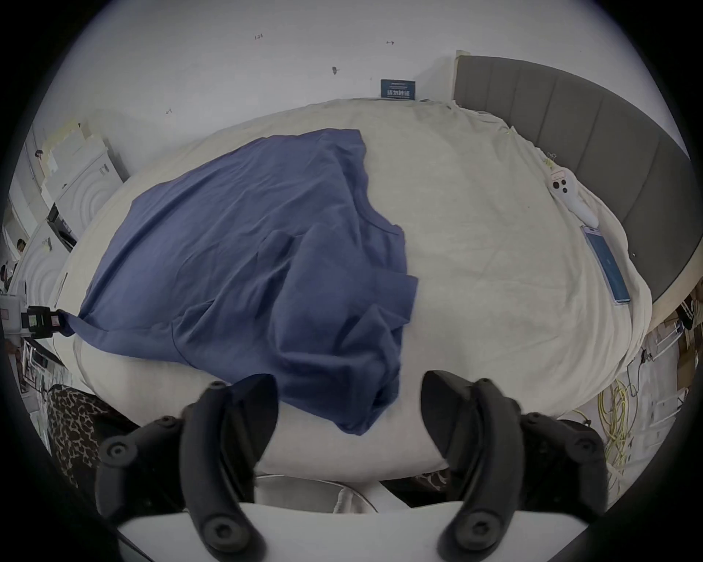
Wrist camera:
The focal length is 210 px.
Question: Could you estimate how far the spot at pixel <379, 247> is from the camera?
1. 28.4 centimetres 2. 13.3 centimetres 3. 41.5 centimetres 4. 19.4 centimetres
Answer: 4

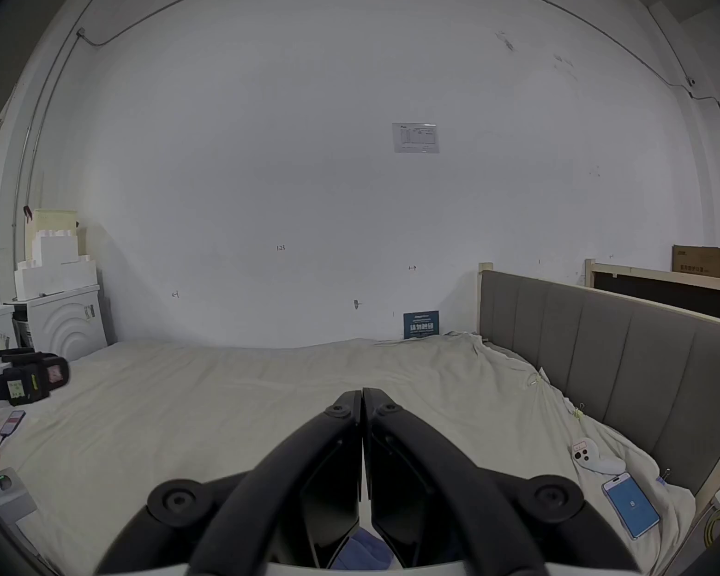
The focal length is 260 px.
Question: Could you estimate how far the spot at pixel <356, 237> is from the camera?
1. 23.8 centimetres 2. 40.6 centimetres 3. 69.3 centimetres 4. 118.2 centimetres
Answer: 4

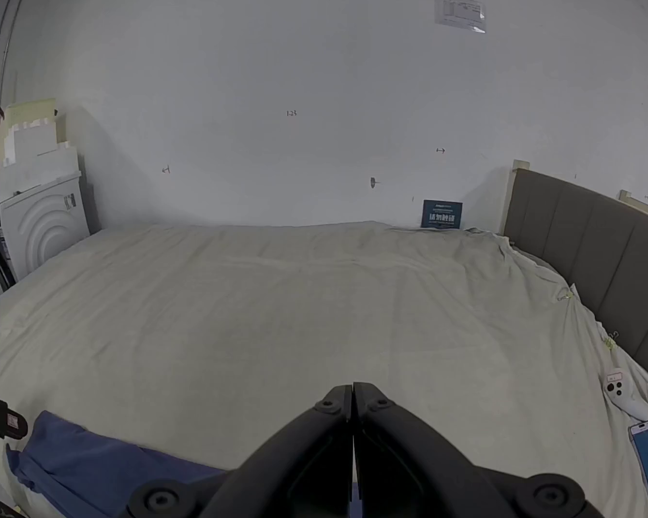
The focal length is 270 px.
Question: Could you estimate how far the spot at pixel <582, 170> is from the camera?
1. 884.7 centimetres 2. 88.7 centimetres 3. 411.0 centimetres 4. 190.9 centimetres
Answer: 2

